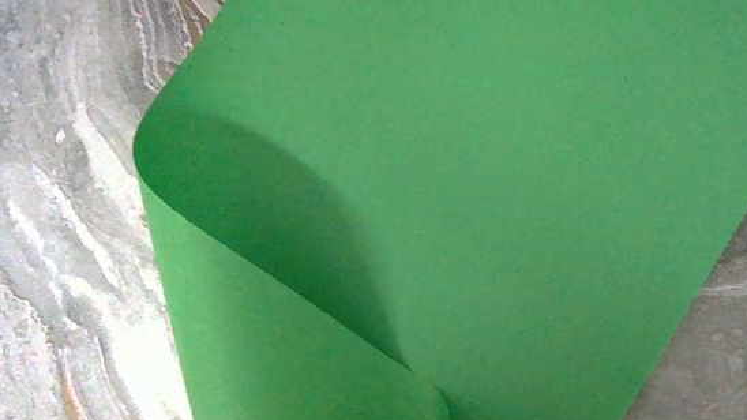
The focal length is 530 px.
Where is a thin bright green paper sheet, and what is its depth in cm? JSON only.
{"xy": [453, 177], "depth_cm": 9.3}
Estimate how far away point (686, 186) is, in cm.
8.5
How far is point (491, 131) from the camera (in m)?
0.091
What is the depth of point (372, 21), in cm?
9.4
